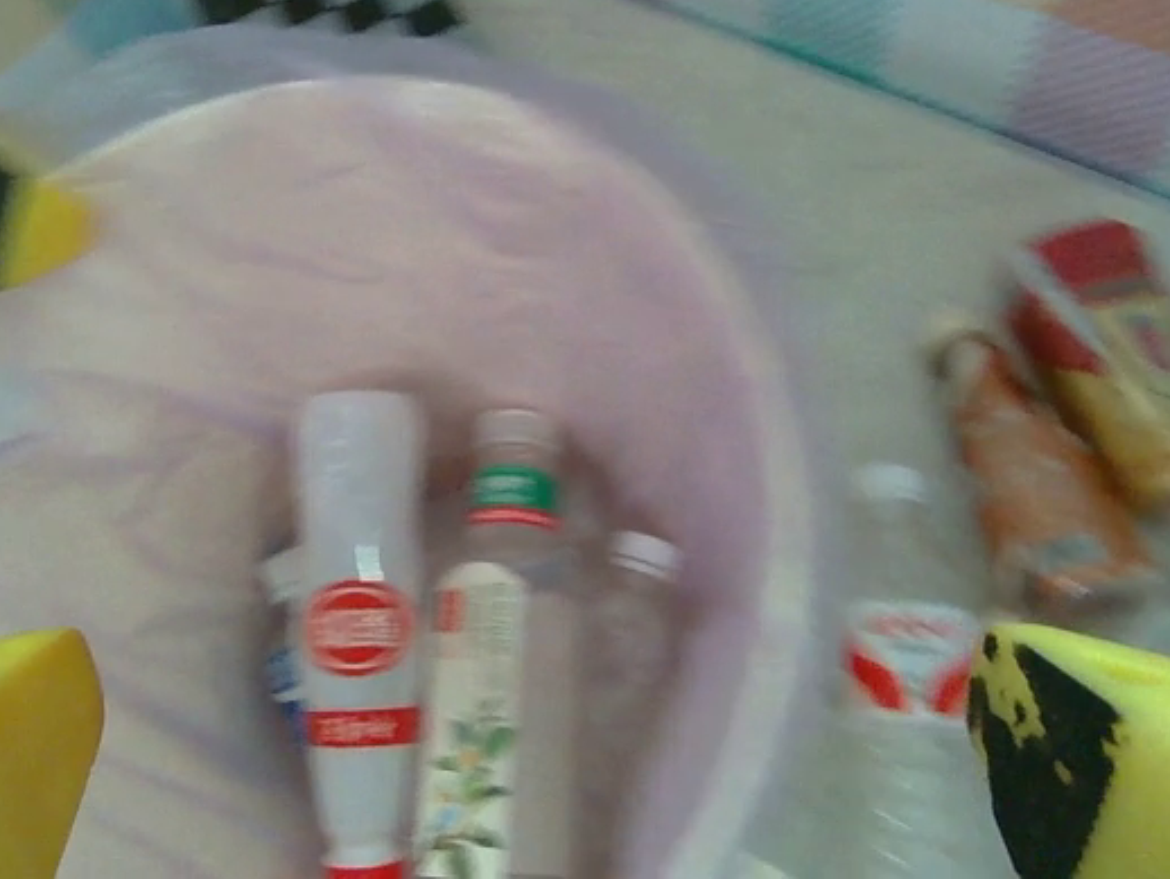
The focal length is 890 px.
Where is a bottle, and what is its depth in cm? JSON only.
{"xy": [495, 764], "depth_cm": 33.9}
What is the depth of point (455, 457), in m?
0.448
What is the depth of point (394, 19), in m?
0.663
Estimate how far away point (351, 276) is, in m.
0.346
